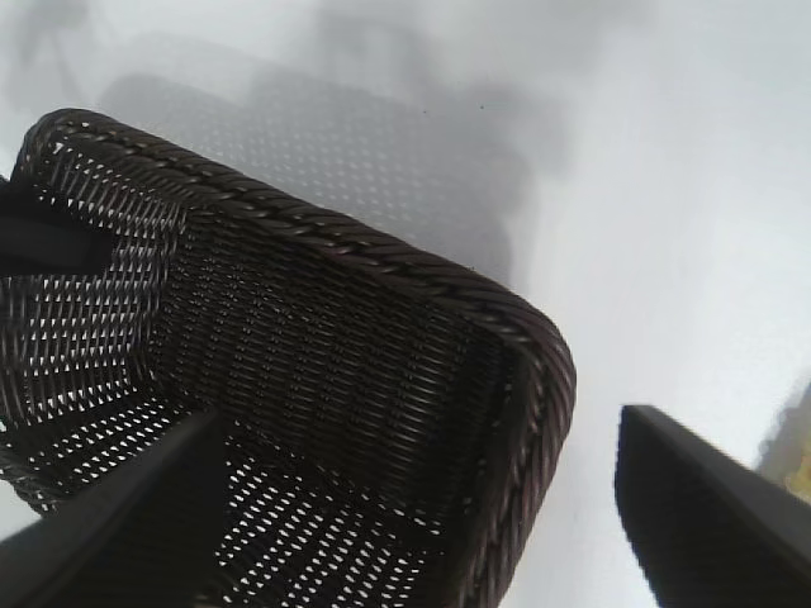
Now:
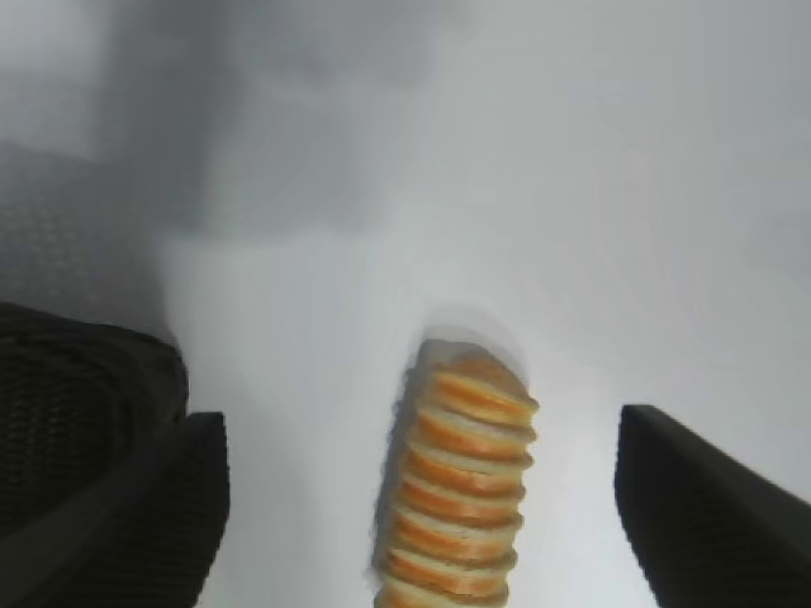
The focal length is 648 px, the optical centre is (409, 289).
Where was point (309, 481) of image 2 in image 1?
hidden
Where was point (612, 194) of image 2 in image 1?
out of view
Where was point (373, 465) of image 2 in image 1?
out of view
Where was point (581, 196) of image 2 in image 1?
out of view
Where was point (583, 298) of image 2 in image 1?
out of view
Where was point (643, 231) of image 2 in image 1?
out of view
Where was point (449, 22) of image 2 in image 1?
out of view
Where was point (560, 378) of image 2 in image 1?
out of view
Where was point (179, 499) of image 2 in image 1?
on the gripper
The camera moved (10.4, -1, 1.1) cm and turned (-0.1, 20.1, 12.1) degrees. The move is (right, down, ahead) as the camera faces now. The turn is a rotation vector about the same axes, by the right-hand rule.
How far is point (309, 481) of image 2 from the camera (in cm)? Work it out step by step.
Match in image 1: hidden, so can't triangulate
Depth by eye ≈ 32.0 cm
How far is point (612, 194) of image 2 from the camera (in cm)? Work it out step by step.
Match in image 1: out of view, so can't triangulate
Depth by eye ≈ 33.1 cm
